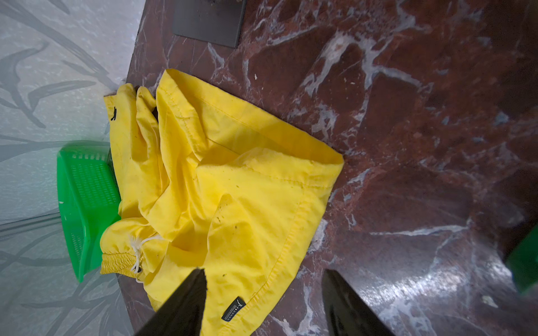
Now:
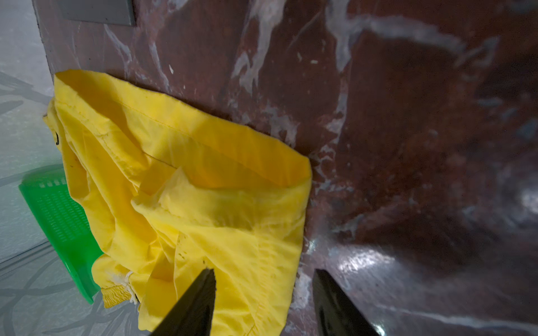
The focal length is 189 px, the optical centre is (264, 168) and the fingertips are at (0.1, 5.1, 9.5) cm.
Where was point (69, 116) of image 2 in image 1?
[161, 99]
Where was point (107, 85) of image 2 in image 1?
[194, 86]
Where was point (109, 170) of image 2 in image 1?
[174, 145]
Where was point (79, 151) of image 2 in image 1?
[160, 125]
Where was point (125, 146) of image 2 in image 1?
[198, 129]
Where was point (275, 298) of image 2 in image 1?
[296, 248]
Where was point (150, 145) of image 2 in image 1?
[217, 133]
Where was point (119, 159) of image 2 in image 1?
[192, 137]
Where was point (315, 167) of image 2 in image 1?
[343, 141]
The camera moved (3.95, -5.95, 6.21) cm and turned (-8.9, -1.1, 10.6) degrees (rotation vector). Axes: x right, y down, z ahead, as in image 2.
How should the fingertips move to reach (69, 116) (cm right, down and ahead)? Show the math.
Match in image 1: (161, 99)
Lens distortion: small
Corrected for the turn = (161, 99) rotated by (8.9, 1.1, -10.6) degrees = (145, 86)
Parallax in x = 145 - 69 = 76 px
Pixels from centre = 145 - 264 = -119 px
Depth = (focal length * move right - pixels from centre * move ahead) / parallax = (189 * 3.95 - (-119) * 6.21) / 76 = (746.55 - (-738.99)) / 76 = 1485.54 / 76 = 19.5 cm
Right of the camera: about -20.2 cm
Down from the camera: about -5.1 cm
From the fingertips = (right, down, depth) - fingertips = (-20.2, -5.1, 19.5) - (0.1, 5.1, 9.5) = (-20.3, -10.2, 10.0) cm
Would closing now pinch that exact spot? no
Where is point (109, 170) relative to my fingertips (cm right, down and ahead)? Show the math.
Match in image 1: (174, 145)
Lens distortion: small
Corrected for the turn = (174, 145) rotated by (8.9, 1.1, -10.6) degrees = (171, 132)
Parallax in x = 171 - 109 = 62 px
Pixels from centre = 171 - 264 = -93 px
Depth = (focal length * move right - pixels from centre * move ahead) / parallax = (189 * 3.95 - (-93) * 6.21) / 62 = (746.55 - (-577.53)) / 62 = 1324.08 / 62 = 21.4 cm
Right of the camera = (x - centre x) * depth / focal length = (109 - 264) * 21.4 / 189 = -17.6 cm
Down from the camera = (y - centre y) * depth / focal length = (170 - 168) * 21.4 / 189 = 0.2 cm
From the fingertips = (right, down, depth) - fingertips = (-17.6, 0.2, 21.4) - (0.1, 5.1, 9.5) = (-17.7, -4.9, 11.9) cm
Would closing now pinch that exact spot? no
